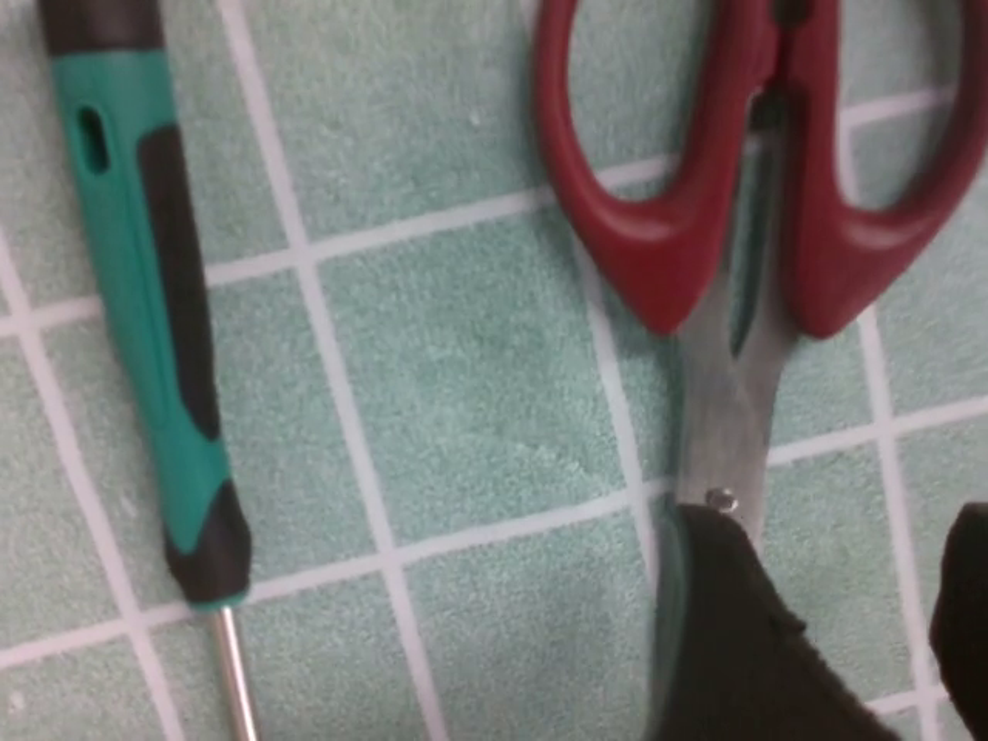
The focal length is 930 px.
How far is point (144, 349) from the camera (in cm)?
14.0
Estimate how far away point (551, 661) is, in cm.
16.6
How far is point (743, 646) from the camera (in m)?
0.08
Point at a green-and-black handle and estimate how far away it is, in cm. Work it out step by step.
Pixel: (155, 311)
Edges: (104, 309), (206, 292)
Size in pixels = √((206 − 104)² + (309 − 292)²) = 103 px
Actual size ≈ 1.5 cm
Distance = focal length × actual size / size in pixels = 930 × 1.5 / 103 = 13.5 cm
